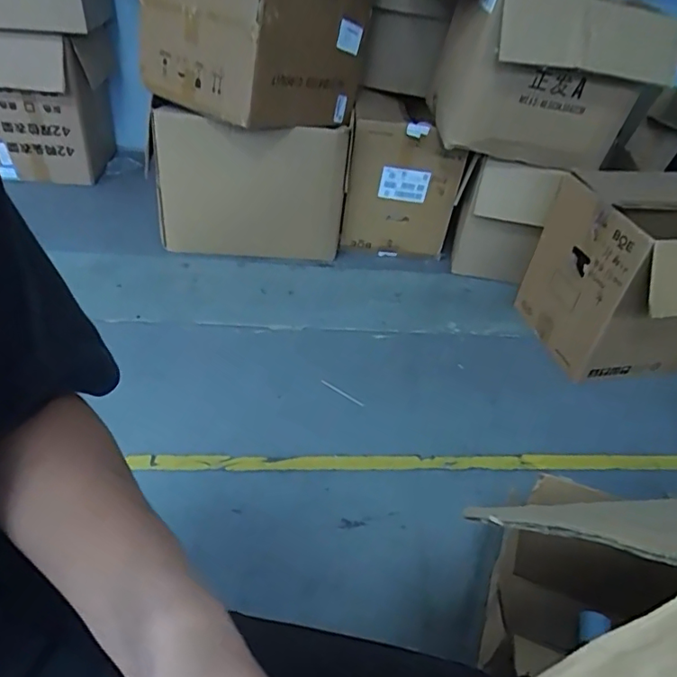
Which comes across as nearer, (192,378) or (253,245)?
(192,378)

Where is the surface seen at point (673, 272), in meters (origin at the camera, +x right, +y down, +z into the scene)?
(0.751, -0.148, 1.223)

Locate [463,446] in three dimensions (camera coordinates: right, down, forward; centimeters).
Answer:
(32.1, 27.7, 140.5)

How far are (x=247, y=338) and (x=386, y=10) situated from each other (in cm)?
97.7

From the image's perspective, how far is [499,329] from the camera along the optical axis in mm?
1610

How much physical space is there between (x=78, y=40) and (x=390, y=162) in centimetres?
97.6

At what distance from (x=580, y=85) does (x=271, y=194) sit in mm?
875

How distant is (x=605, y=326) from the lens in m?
1.400

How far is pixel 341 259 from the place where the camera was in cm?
178.3

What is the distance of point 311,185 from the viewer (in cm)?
151.9

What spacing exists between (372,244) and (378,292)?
17.2cm

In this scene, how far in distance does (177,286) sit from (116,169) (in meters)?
0.711

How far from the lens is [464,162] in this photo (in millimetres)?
1514

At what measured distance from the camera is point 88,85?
1.705m

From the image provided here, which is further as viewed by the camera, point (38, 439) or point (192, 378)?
point (192, 378)

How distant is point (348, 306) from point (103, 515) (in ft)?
4.553

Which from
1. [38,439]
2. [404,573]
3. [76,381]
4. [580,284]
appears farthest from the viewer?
[580,284]

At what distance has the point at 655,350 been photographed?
1402mm

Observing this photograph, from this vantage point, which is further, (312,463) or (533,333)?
(533,333)

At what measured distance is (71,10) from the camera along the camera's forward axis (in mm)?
1553

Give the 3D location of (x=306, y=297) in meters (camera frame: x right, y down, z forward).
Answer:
(-0.095, -0.122, 1.631)

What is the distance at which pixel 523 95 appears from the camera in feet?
4.456

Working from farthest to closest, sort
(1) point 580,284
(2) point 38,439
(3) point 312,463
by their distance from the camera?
(1) point 580,284 > (3) point 312,463 > (2) point 38,439
